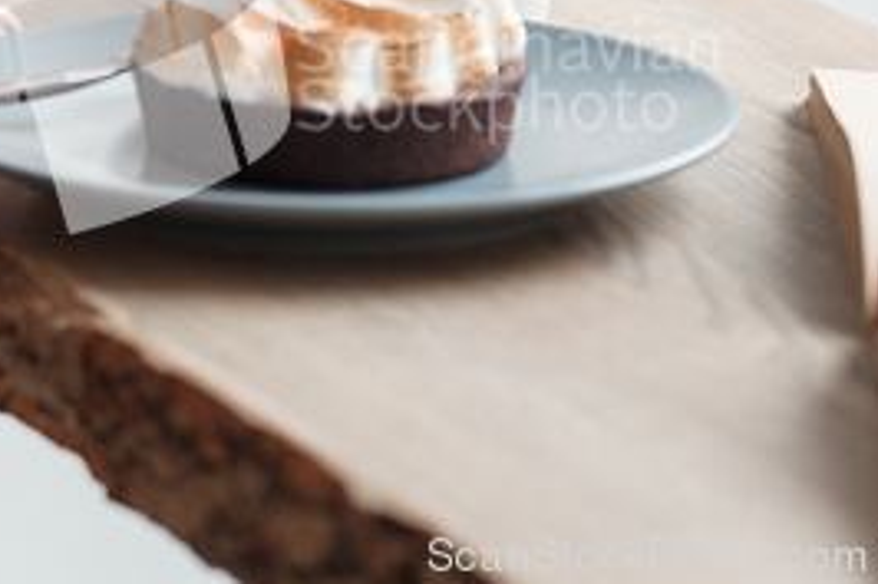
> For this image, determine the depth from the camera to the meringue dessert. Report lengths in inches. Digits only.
23.6
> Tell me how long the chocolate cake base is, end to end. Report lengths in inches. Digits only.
3.5
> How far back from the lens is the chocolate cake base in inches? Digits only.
23.4
